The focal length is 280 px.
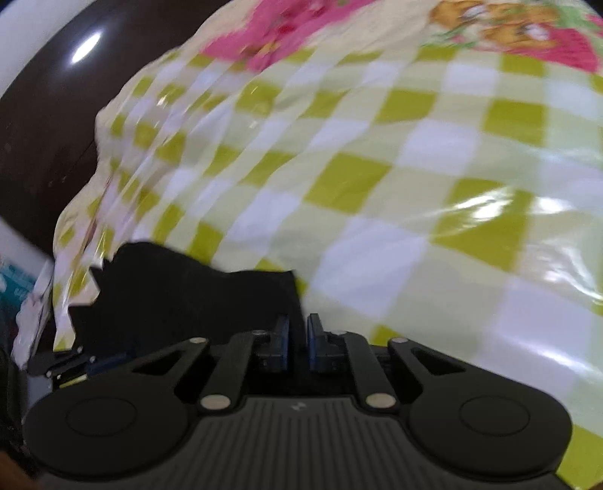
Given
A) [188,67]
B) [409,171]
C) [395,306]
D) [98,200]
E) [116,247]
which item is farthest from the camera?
[98,200]

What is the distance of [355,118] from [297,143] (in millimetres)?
67

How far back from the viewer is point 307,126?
0.293m

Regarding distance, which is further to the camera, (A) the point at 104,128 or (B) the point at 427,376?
(A) the point at 104,128

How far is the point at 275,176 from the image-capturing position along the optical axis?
264 millimetres

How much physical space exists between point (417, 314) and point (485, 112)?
0.595 feet

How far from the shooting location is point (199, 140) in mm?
369

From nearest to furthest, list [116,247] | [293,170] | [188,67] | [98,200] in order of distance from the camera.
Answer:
[293,170]
[116,247]
[188,67]
[98,200]

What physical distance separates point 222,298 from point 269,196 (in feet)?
0.355

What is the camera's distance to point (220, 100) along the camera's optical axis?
0.413 m

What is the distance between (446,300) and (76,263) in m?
0.677

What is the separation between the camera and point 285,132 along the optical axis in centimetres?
31.1

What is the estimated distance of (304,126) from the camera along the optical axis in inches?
11.68

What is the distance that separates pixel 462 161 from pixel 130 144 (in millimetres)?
602

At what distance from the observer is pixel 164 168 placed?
391 millimetres

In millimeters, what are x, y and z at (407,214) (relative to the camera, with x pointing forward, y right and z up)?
(169, 70, 27)

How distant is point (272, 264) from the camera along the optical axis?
8.21 inches

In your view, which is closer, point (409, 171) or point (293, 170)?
point (409, 171)

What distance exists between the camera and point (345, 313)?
0.517ft

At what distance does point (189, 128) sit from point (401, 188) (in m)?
0.340

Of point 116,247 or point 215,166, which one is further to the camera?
point 116,247

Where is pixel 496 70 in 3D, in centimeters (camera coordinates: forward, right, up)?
(18.6, 20.3, 19.1)

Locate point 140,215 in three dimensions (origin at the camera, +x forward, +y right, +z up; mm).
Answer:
(398, -254, 65)
